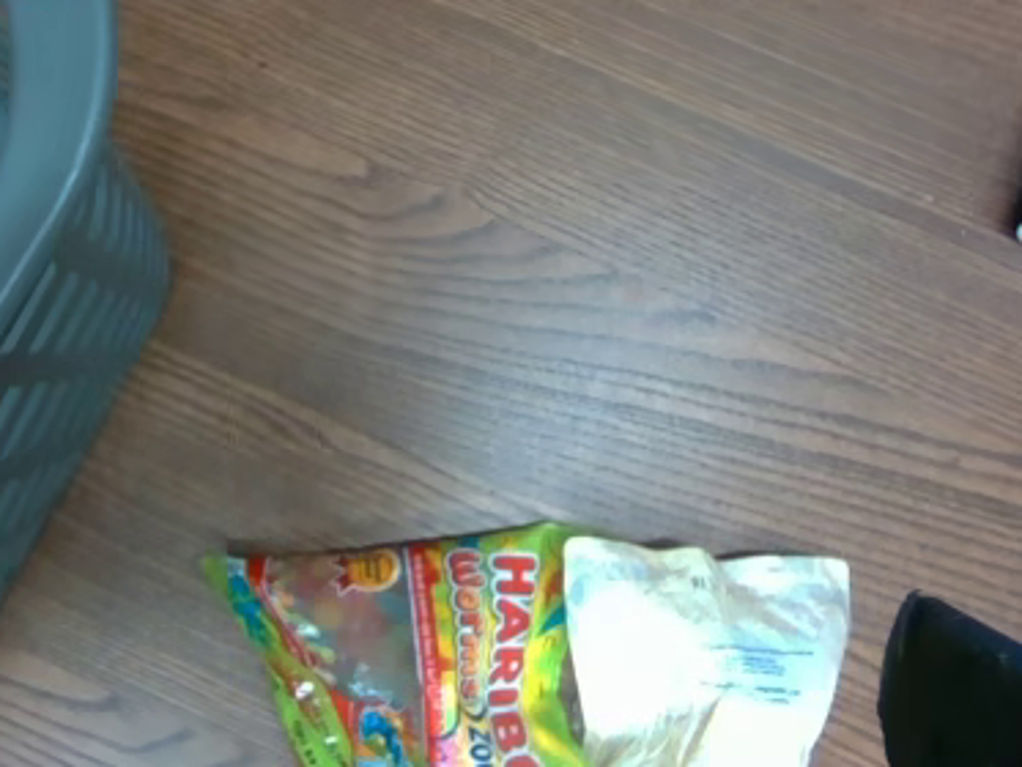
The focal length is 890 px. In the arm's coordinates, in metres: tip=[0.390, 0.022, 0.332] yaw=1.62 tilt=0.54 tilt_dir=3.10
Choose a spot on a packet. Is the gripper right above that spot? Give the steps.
Packet: at (406, 634)
Spot straight below the gripper: (373, 456)
Gap right in the image: about 0.015 m
Gap up in the image: about -0.075 m
Image right, in the arm's axes = (cos(yaw), sin(yaw)) = (cos(1.62), sin(1.62)) = (-0.049, 0.999)
Image up, in the arm's axes = (-sin(yaw), cos(yaw)) = (-0.999, -0.049)
Move = gap right * image right + gap up * image up = 0.015 * (-0.049, 0.999) + (-0.075) * (-0.999, -0.049) = (0.074, 0.019) m
Goal = tip + move = (0.390, 0.022) + (0.074, 0.019) = (0.464, 0.041) m
Length of the move = sqrt(0.074^2 + 0.019^2) = 0.076 m
Lined up (within 0.02 m)? 0.076 >= 0.02, so no
